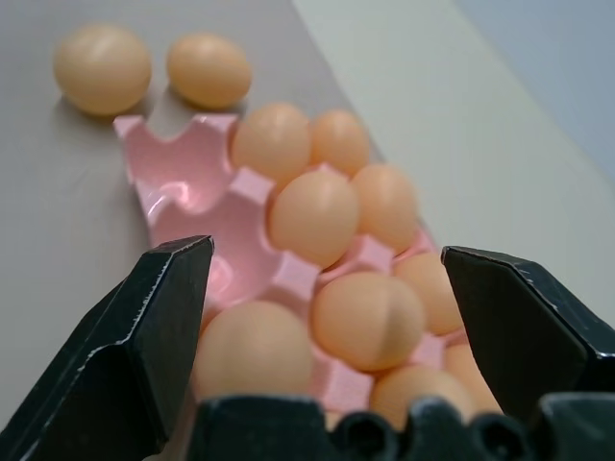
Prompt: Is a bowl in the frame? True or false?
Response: false

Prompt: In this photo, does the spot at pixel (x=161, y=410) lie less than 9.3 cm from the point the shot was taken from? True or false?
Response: true

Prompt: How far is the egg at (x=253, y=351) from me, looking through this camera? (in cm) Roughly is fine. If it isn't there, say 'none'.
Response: It's about 11 cm away.

